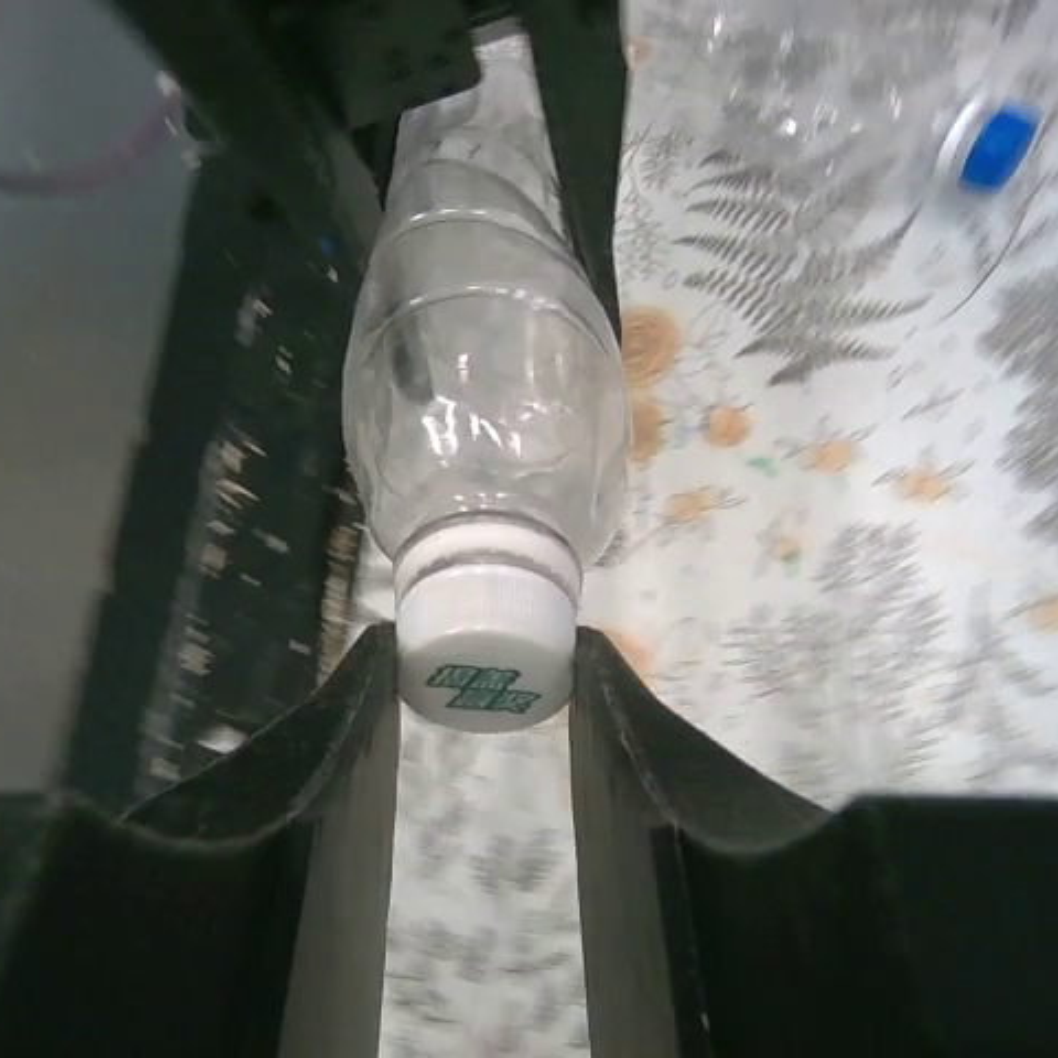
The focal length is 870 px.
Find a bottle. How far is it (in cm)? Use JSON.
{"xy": [486, 417], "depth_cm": 15.0}
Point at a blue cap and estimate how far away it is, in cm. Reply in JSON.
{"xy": [999, 148], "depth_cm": 31.7}
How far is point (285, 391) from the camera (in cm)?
43.5
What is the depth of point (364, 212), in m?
0.20
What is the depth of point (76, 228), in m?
0.52
